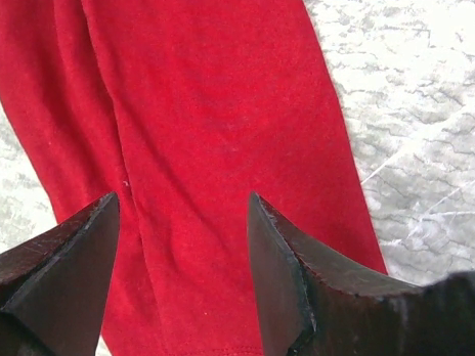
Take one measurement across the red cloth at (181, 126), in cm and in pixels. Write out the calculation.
Actual span ≈ 19.6 cm
Opposite edges: (35, 171), (330, 82)
Span in the image = √((330 - 35)² + (171 - 82)²) = 308 px
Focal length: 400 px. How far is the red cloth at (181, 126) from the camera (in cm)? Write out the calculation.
Depth = focal length × actual span / span in the image = 400 × 19.6 / 308 = 25.5 cm
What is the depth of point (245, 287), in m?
0.247
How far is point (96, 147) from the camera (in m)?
0.259
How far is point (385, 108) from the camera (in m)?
0.224
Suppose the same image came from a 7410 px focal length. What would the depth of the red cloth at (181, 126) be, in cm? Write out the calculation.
Depth = focal length × actual span / span in the image = 7410 × 19.6 / 308 = 471.5 cm
